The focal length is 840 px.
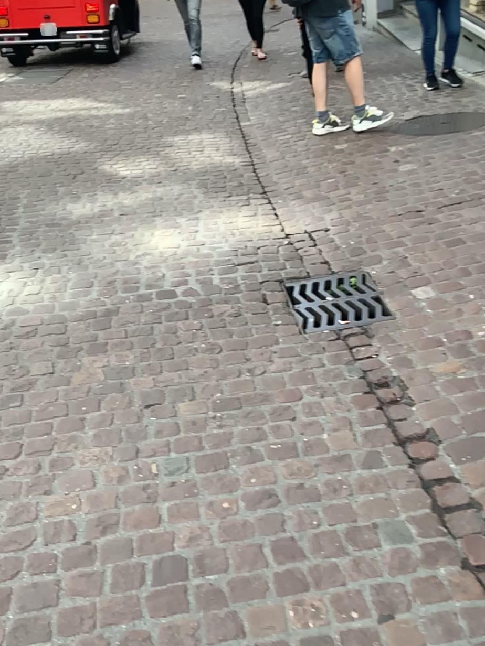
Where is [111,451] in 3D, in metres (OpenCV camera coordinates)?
(-0.40, 0.39, 2.54)

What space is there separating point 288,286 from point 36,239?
1476 millimetres

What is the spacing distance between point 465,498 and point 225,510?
0.64 m

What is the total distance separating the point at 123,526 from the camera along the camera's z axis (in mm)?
2222

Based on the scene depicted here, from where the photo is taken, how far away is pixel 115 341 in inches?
126

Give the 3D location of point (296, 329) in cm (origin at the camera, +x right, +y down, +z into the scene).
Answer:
(21, 3, 323)

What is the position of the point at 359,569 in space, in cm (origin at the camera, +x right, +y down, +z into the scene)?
(28, 60, 201)

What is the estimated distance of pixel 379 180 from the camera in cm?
472

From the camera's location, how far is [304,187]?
15.6 ft

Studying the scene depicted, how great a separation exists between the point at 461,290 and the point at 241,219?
1.45 m

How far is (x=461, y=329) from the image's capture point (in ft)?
10.0

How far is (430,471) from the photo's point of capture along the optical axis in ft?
7.68

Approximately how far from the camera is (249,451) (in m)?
2.50

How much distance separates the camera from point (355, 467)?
239cm

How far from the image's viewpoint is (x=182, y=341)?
3183 millimetres
